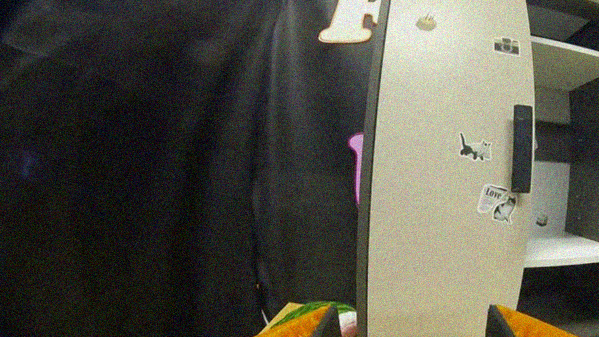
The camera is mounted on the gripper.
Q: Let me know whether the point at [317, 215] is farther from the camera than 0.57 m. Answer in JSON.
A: {"answer": true}
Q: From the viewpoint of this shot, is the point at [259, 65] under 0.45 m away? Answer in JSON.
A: {"answer": false}
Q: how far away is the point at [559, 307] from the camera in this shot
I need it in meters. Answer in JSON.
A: {"answer_m": 0.417}
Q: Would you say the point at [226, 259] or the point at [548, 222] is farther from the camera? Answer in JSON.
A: {"answer": "point at [226, 259]"}
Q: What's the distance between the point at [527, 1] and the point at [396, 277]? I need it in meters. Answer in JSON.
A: {"answer_m": 0.683}
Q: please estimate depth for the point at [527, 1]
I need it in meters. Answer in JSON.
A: {"answer_m": 0.416}
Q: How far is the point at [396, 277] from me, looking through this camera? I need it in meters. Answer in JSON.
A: {"answer_m": 0.420}
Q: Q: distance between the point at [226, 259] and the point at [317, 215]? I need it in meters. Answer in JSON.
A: {"answer_m": 0.315}
